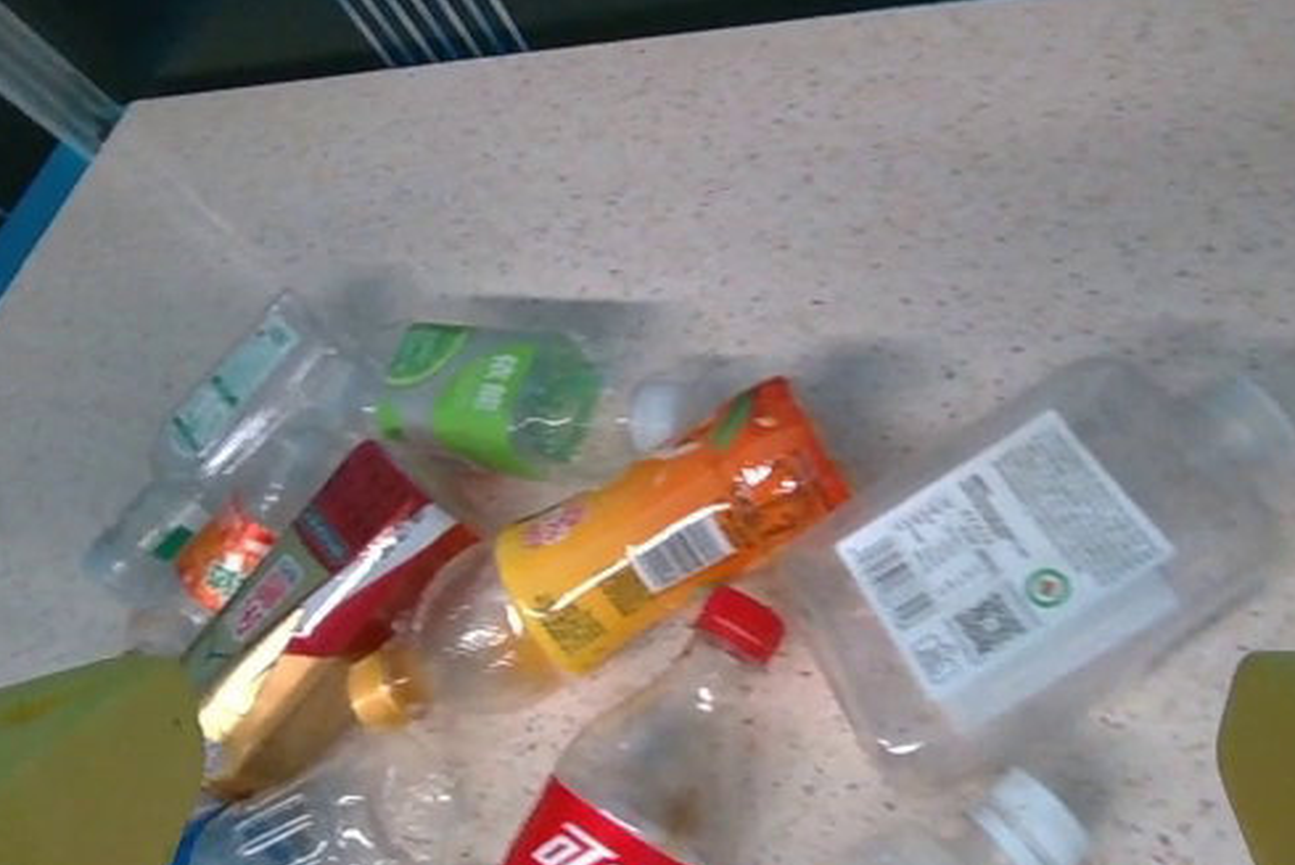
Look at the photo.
The bottle @ (x=1018, y=570) is how far from the camera? Answer: I'd estimate 12.4 inches.
How wide is the bottle @ (x=1018, y=570) where the fingers would close on it? Answer: Approximately 3.4 inches.
what's the real distance the white cap @ (x=1032, y=826) to the bottle @ (x=1018, y=570) Answer: roughly 2.8 inches
